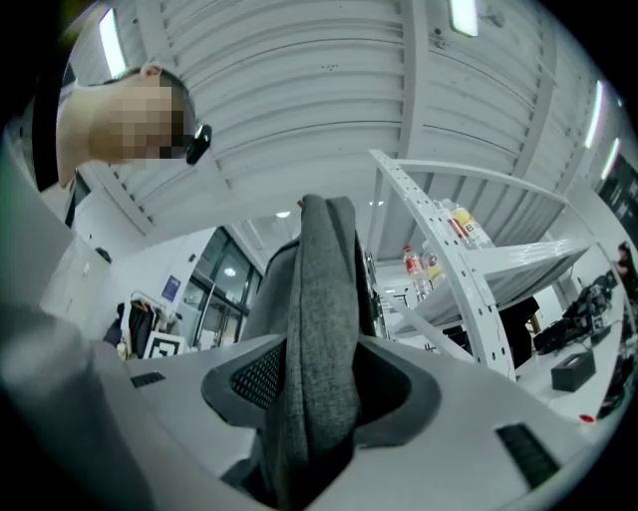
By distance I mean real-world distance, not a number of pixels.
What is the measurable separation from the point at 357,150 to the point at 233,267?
462.1 cm

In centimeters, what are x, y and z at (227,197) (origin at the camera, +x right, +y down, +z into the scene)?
(-103.8, -69.2, 148.9)

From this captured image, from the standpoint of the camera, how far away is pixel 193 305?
112.93 inches

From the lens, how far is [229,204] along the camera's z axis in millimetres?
1395

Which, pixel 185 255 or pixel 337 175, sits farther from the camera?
pixel 185 255

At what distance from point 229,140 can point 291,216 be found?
311.9cm

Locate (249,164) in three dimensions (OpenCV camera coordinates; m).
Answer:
(-0.697, -0.939, 1.288)

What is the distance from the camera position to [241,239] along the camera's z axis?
4392 millimetres

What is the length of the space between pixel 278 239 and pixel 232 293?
2257 millimetres

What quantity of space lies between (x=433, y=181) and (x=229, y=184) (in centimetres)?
180.1

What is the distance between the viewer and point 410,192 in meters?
0.306

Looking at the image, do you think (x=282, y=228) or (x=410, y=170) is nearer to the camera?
(x=410, y=170)

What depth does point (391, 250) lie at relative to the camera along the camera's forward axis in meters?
0.806

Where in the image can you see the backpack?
[317, 328]

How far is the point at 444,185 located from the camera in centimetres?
47.4

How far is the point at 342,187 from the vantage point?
135.3cm

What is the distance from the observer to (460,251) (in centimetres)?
19.3

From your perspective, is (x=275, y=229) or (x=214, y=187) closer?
(x=214, y=187)
